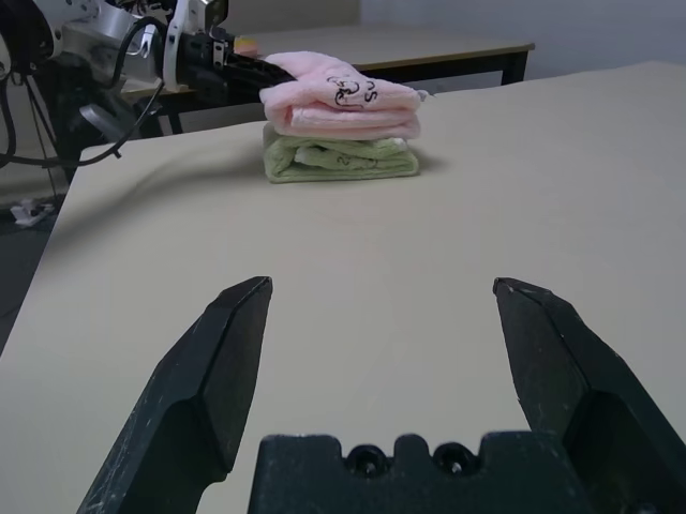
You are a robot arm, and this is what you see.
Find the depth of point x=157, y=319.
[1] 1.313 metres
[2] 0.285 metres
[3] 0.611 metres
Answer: 2
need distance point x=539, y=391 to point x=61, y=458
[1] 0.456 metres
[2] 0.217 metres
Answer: 2
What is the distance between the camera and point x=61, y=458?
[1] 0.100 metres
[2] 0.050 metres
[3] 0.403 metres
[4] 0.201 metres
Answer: 4
